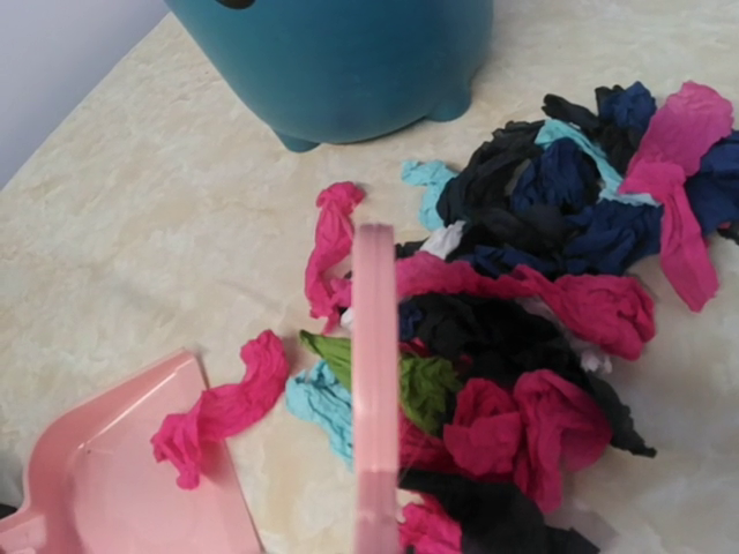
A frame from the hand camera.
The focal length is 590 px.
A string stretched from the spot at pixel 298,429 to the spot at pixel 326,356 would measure fifty-four millimetres.
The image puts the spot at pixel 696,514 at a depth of two hundred seventeen millimetres.
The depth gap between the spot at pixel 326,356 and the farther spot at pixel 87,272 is one hundred seventy-eight millimetres.
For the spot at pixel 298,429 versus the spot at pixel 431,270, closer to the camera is the spot at pixel 431,270.
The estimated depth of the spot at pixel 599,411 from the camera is two hundred thirty-seven millimetres.
